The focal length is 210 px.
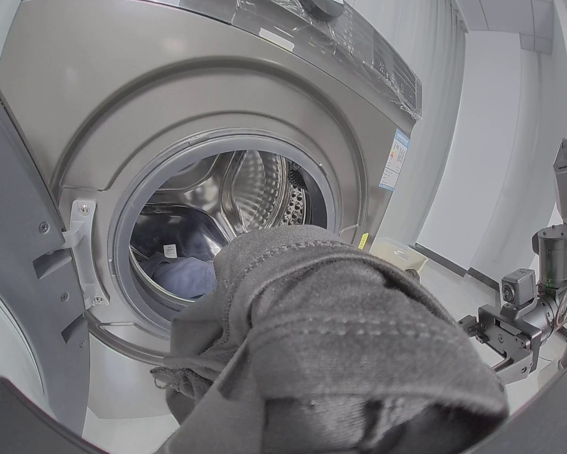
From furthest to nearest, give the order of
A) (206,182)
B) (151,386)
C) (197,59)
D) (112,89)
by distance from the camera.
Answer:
(206,182)
(151,386)
(197,59)
(112,89)

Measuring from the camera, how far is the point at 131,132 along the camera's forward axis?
5.75 inches

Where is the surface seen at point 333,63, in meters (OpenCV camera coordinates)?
(0.062, -0.198, 0.201)

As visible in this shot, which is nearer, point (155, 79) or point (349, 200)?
point (155, 79)

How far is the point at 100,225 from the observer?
160 mm

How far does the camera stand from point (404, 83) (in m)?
0.282

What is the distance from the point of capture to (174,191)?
1.462 ft

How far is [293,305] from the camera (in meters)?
0.080

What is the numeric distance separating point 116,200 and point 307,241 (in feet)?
0.603

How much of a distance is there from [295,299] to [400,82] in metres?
0.388

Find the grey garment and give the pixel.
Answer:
[340,330]

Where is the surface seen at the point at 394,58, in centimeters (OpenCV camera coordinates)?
(19.0, -28.0, 25.4)

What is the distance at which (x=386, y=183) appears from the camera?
371 mm

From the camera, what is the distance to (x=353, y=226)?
373 mm

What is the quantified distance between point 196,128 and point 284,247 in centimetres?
15.4

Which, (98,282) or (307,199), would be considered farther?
(307,199)

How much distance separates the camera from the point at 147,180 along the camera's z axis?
0.547ft

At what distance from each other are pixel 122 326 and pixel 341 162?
39.0 centimetres
